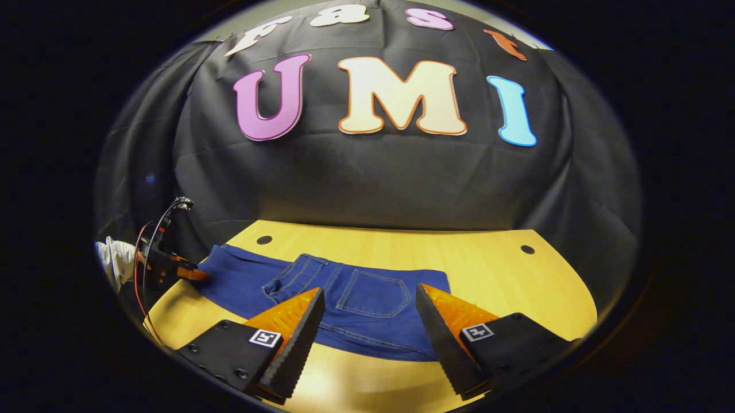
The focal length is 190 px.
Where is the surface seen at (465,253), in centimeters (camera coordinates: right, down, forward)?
(27.5, 13.5, 45.7)

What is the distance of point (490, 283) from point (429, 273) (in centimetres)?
15.9

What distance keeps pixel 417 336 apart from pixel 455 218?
44.5 centimetres

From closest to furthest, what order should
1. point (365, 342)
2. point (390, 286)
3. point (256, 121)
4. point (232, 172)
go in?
point (365, 342), point (390, 286), point (256, 121), point (232, 172)

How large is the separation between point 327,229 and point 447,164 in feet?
1.47

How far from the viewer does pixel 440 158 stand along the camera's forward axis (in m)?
0.47

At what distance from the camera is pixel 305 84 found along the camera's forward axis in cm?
39.9

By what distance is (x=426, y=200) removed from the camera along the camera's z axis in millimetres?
539

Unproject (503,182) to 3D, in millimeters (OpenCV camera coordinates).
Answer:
(433, -106, 470)

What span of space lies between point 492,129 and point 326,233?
0.65 meters

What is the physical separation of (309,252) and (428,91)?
618mm

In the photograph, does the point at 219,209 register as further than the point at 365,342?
Yes

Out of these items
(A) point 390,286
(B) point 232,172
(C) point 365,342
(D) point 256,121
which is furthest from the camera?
(B) point 232,172

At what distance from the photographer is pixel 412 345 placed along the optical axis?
0.20 m

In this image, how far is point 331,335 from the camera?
0.22 metres

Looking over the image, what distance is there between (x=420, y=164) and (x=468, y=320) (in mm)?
474

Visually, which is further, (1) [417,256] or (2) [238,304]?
(1) [417,256]

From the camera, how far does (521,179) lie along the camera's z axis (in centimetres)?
45.1

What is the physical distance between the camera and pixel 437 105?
40.9 centimetres

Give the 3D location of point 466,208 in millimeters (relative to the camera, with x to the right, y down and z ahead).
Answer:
(315, -9, 533)

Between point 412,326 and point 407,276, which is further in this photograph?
point 407,276

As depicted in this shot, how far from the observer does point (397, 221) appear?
589 millimetres

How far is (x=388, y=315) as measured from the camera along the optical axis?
0.849 ft
